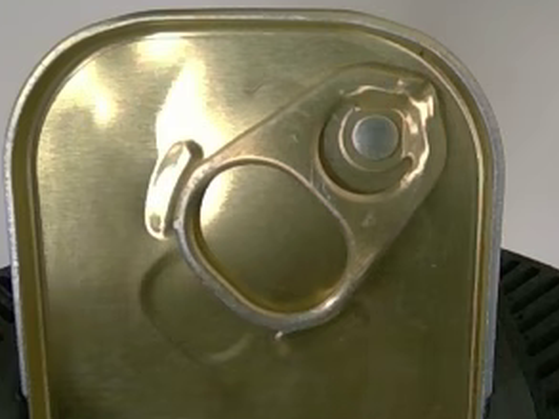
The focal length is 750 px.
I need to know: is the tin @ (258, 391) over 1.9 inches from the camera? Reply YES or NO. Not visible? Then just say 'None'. YES
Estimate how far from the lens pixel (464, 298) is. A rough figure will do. 3 inches
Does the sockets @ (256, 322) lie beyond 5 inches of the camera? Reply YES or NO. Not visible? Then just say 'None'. None
